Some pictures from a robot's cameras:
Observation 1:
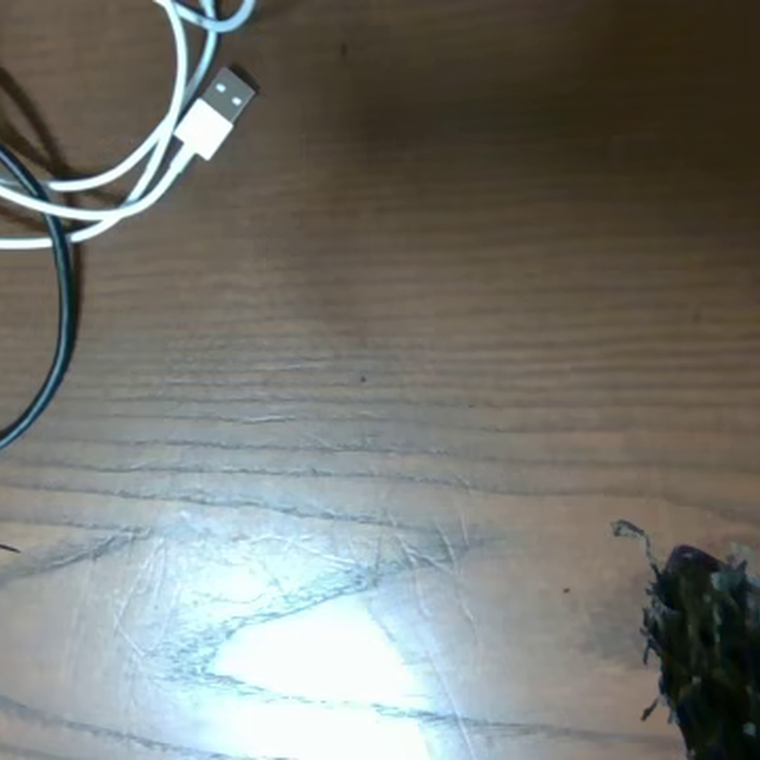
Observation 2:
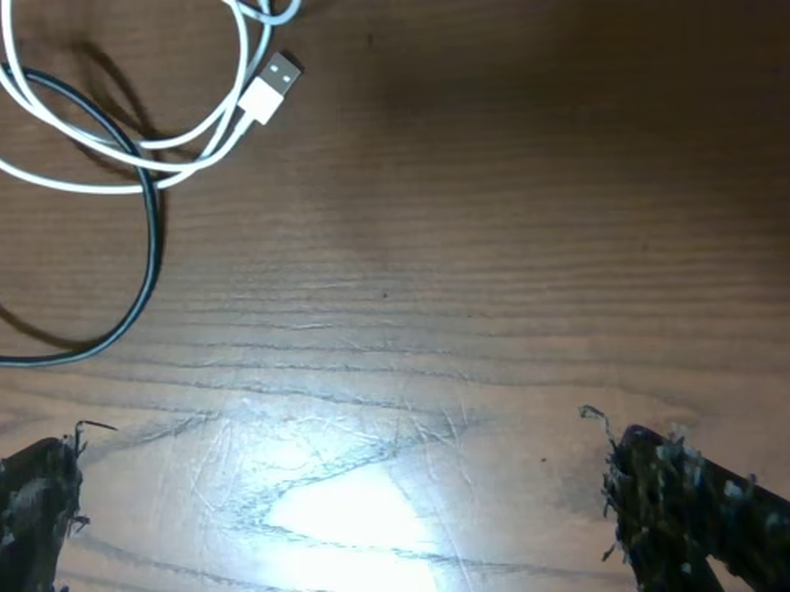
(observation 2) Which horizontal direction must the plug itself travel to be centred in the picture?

right

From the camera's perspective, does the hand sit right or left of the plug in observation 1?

right

